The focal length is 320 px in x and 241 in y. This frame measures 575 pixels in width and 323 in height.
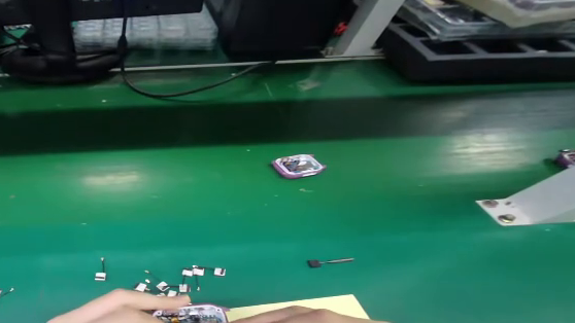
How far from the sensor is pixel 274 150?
49.0 centimetres

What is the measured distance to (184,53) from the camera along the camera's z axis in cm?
62.8

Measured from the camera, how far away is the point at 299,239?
324mm

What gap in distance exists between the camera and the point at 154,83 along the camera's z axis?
594 mm

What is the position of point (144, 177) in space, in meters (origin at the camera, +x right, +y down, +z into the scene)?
(-0.147, 0.014, 0.347)

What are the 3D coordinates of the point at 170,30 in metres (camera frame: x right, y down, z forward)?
(-0.190, -0.286, 0.590)

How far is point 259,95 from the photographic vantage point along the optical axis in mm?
554

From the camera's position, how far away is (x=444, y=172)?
490 mm

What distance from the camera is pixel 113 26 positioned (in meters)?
0.556

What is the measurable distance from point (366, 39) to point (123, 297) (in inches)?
25.87

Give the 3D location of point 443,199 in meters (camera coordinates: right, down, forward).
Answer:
(0.149, 0.060, 0.439)

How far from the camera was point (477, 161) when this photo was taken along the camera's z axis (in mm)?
529

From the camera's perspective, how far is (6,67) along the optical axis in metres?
0.472
